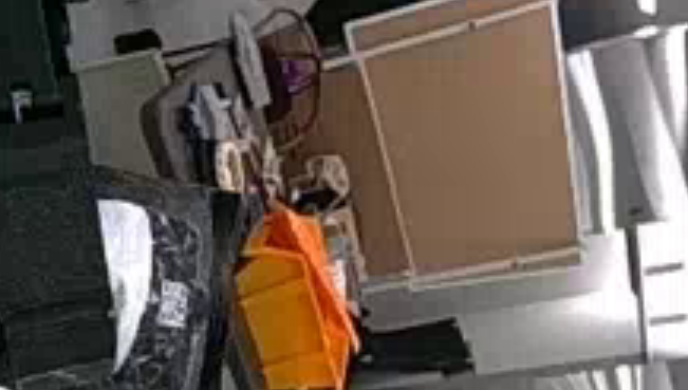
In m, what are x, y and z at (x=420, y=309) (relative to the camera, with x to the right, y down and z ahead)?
(0.556, 0.877, 5.329)

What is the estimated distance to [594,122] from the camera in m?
3.983

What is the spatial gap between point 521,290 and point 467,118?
202.6 cm

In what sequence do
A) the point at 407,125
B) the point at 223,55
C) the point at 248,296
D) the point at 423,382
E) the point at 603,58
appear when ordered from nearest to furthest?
the point at 248,296 < the point at 223,55 < the point at 407,125 < the point at 603,58 < the point at 423,382

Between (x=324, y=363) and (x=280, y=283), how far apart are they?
0.188 metres

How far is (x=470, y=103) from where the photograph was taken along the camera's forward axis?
339.4 centimetres

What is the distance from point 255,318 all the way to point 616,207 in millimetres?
3241

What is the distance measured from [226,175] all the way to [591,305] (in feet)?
13.757

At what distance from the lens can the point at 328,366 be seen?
1355 mm

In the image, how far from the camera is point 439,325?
5320mm

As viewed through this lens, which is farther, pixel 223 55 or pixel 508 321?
pixel 508 321

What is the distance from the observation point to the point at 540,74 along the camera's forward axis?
3352mm

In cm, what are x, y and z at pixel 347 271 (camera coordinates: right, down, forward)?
(0.2, 19.9, 179.2)

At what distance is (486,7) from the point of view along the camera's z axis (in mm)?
3297

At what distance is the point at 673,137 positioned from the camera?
399.8cm

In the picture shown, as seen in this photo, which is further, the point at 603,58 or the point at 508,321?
the point at 508,321

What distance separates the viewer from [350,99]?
3.417 m

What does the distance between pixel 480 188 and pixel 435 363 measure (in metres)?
1.958

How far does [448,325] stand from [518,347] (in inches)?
23.13

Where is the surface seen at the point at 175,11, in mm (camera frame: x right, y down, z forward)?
(-844, -912, 3428)

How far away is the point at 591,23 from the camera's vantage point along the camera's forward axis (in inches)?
219.53

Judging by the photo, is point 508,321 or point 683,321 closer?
point 683,321

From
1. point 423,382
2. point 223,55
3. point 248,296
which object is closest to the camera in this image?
point 248,296
